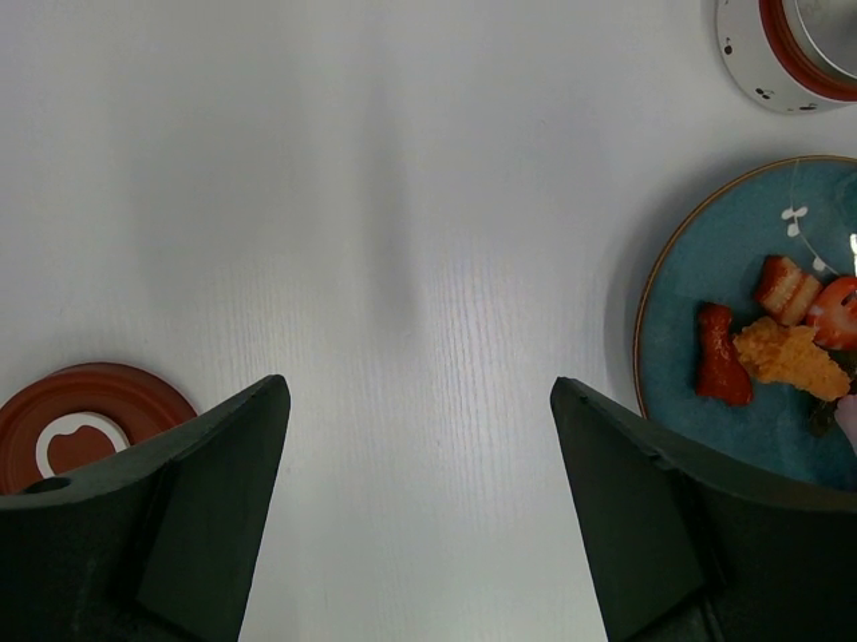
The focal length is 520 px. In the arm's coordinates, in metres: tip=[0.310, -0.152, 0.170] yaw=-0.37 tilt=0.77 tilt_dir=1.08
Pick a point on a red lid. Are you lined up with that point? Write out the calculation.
Red lid: at (99, 408)
Where the gripper would land, going straight down: (395, 329)
Error right in the image: about -0.162 m
Error up in the image: about -0.041 m
Image right, in the arm's axes = (cos(yaw), sin(yaw)) = (cos(-0.37), sin(-0.37)) = (0.932, -0.362)
Image up, in the arm's axes = (-sin(yaw), cos(yaw)) = (0.362, 0.932)
Move = error right * image right + error up * image up = -0.162 * (0.932, -0.362) + (-0.041) * (0.362, 0.932) = (-0.166, 0.020) m
Goal = tip + move = (0.310, -0.152) + (-0.166, 0.020) = (0.144, -0.132) m
Length of the move = sqrt((-0.166)^2 + 0.020^2) = 0.167 m
Lined up (within 0.02 m)? 0.167 >= 0.02, so no
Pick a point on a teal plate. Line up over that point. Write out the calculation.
Teal plate: at (713, 257)
Where the gripper would land, going straight down: (395, 329)
Error right in the image: about 0.186 m
Error up in the image: about 0.044 m
Image right, in the arm's axes = (cos(yaw), sin(yaw)) = (cos(-0.37), sin(-0.37)) = (0.932, -0.362)
Image up, in the arm's axes = (-sin(yaw), cos(yaw)) = (0.362, 0.932)
Move = error right * image right + error up * image up = 0.186 * (0.932, -0.362) + 0.044 * (0.362, 0.932) = (0.189, -0.026) m
Goal = tip + move = (0.310, -0.152) + (0.189, -0.026) = (0.499, -0.178) m
Length of the move = sqrt(0.189^2 + (-0.026)^2) = 0.191 m
Lined up already (within 0.02 m)? 0.191 >= 0.02, so no
